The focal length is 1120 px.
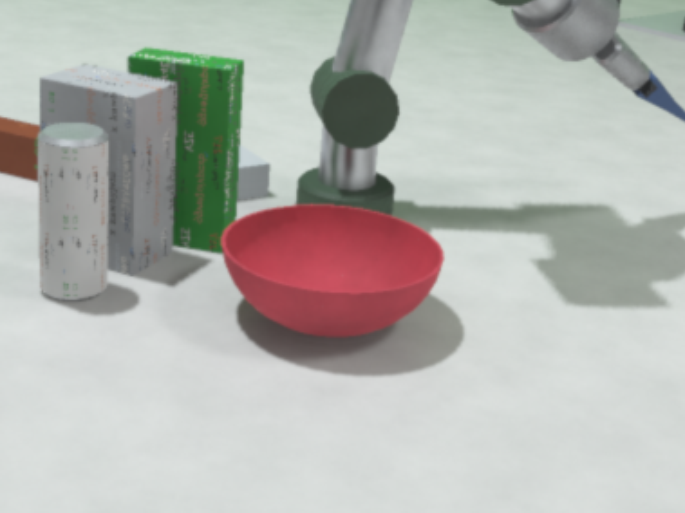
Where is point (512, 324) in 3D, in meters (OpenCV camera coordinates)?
(0.137, 0.054, 0.907)

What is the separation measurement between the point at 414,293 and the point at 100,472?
26.7 cm

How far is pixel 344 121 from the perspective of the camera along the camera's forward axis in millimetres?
1023

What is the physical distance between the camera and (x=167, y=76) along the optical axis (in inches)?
36.83

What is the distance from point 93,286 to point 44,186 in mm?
89

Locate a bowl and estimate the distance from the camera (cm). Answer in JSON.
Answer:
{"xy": [331, 264], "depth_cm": 94.6}

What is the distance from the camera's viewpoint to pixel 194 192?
970mm

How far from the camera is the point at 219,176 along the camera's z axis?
959 mm

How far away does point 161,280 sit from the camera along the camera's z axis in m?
0.93

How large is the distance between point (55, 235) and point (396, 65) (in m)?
0.94

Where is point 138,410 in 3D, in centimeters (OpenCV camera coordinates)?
(-13.5, 10.2, 74.3)

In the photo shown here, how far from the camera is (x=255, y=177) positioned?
1.11 metres

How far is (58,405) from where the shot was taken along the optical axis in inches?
29.16

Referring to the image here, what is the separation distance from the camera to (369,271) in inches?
36.94

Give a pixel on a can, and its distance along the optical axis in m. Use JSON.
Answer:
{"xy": [73, 210], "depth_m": 0.844}
